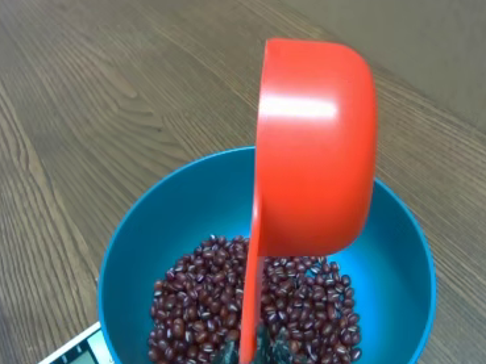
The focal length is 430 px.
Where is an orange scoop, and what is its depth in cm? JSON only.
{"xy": [315, 126], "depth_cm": 10.0}
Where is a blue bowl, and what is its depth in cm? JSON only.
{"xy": [195, 205], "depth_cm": 27.6}
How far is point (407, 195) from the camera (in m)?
0.38
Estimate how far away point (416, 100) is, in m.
0.46
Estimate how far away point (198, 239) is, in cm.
28.9
